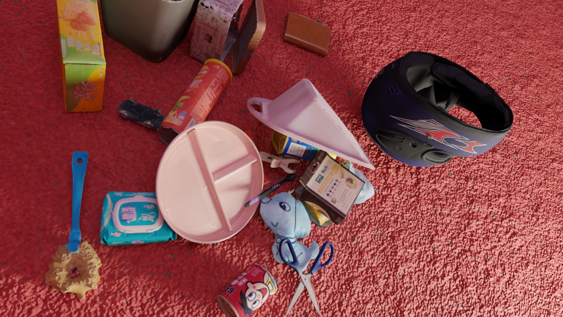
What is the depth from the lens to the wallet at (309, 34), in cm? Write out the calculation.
Edge pixels: (285, 26), (329, 42)
Physical size across the view ≈ 13.0 cm
Apparent size = √((329 − 285)² + (42 − 26)²) = 47 px
Focal length ≈ 400 px
Depth = focal length × physical size / apparent size = 400 × 13.0 / 47 = 110.6 cm
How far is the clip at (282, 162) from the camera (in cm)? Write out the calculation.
Edge pixels: (259, 154), (299, 162)
Physical size across the view ≈ 9.0 cm
Apparent size = √((299 − 259)² + (162 − 154)²) = 41 px
Depth = focal length × physical size / apparent size = 400 × 9.0 / 41 = 87.8 cm
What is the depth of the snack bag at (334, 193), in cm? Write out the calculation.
Edge pixels: (309, 218), (361, 172)
Physical size across the view ≈ 15.7 cm
Apparent size = √((361 − 309)² + (218 − 172)²) = 69 px
Depth = focal length × physical size / apparent size = 400 × 15.7 / 69 = 91.0 cm
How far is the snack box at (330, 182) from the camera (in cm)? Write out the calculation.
Edge pixels: (305, 170), (353, 205)
Physical size across the view ≈ 12.7 cm
Apparent size = √((353 − 305)² + (205 − 170)²) = 59 px
Depth = focal length × physical size / apparent size = 400 × 12.7 / 59 = 86.1 cm
